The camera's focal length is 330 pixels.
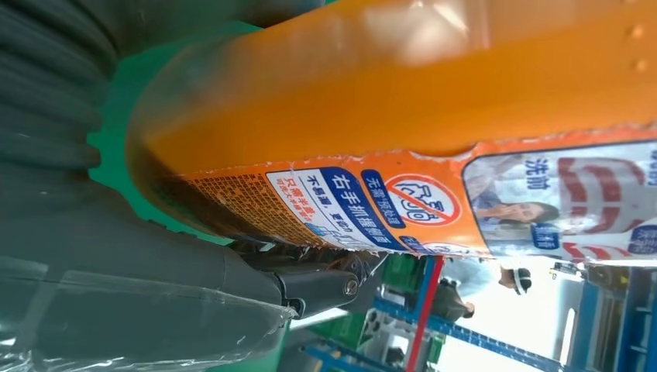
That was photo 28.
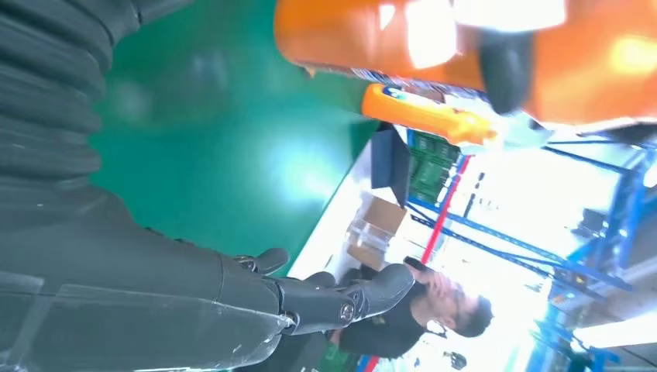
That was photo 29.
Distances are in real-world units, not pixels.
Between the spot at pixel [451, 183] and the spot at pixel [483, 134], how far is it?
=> 2.22 metres
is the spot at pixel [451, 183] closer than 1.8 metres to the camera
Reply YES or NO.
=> NO
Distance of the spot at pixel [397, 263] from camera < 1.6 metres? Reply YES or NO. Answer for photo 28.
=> NO
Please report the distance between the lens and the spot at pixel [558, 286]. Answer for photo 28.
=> 4.37 metres
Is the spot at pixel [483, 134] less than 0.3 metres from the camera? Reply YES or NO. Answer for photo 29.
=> NO
